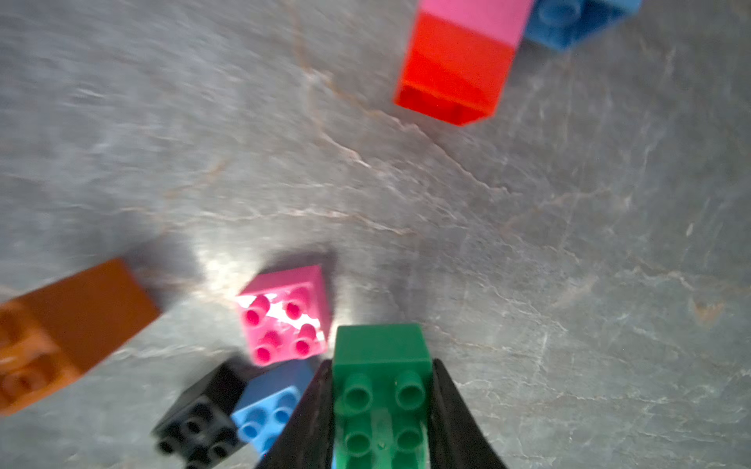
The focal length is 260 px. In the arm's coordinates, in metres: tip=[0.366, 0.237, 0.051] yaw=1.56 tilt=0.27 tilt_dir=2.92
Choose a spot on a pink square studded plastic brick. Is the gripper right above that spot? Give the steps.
Pink square studded plastic brick: at (285, 316)
Spot straight below the gripper: (379, 377)
Gap right in the picture ≈ -0.036 m
Gap up in the picture ≈ 0.015 m
Picture right, in the arm's axes = (cos(yaw), sin(yaw)) = (cos(1.56), sin(1.56)) = (0.011, 1.000)
Picture up, in the arm's axes = (-sin(yaw), cos(yaw)) = (-1.000, 0.011)
Move = gap right × picture right + gap up × picture up = -0.036 × (0.011, 1.000) + 0.015 × (-1.000, 0.011) = (-0.015, -0.036) m
New position = tip + move = (0.366, 0.237) + (-0.015, -0.036) = (0.351, 0.201) m
Length of the move = √((-0.015)² + (-0.036)²) = 0.039 m
Lined up (within 0.02 m)? 0.039 ≥ 0.02, so no
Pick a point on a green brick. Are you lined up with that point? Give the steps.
Green brick: at (381, 355)
Spot straight below the gripper: (379, 377)
Gap right in the picture ≈ 0.000 m
Gap up in the picture ≈ 0.019 m
Picture right, in the arm's axes = (cos(yaw), sin(yaw)) = (cos(1.56), sin(1.56)) = (0.011, 1.000)
Picture up, in the arm's axes = (-sin(yaw), cos(yaw)) = (-1.000, 0.011)
Move = gap right × picture right + gap up × picture up = 0.000 × (0.011, 1.000) + 0.019 × (-1.000, 0.011) = (-0.019, 0.000) m
New position = tip + move = (0.366, 0.237) + (-0.019, 0.000) = (0.347, 0.237) m
Length of the move = √((-0.019)² + 0.000²) = 0.019 m
Lined up (within 0.02 m)? 0.019 < 0.02, so yes
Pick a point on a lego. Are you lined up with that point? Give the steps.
Lego: at (69, 323)
Spot straight below the gripper: (379, 377)
Gap right in the picture ≈ -0.111 m
Gap up in the picture ≈ 0.018 m
Picture right, in the arm's axes = (cos(yaw), sin(yaw)) = (cos(1.56), sin(1.56)) = (0.011, 1.000)
Picture up, in the arm's axes = (-sin(yaw), cos(yaw)) = (-1.000, 0.011)
Move = gap right × picture right + gap up × picture up = -0.111 × (0.011, 1.000) + 0.018 × (-1.000, 0.011) = (-0.019, -0.111) m
New position = tip + move = (0.366, 0.237) + (-0.019, -0.111) = (0.347, 0.126) m
Length of the move = √((-0.019)² + (-0.111)²) = 0.113 m
Lined up (within 0.02 m)? 0.113 ≥ 0.02, so no
